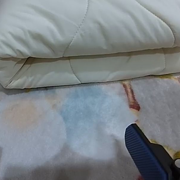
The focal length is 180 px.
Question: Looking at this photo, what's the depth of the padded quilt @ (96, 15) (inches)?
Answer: 5.7 in

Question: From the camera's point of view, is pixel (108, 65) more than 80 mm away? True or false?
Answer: true

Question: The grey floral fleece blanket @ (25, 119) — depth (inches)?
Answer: 6.5 in

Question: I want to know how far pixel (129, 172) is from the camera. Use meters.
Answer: 0.128 m

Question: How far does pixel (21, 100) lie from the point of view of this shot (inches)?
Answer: 7.2 in

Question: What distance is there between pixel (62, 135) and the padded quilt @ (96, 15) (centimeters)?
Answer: 10.5 cm

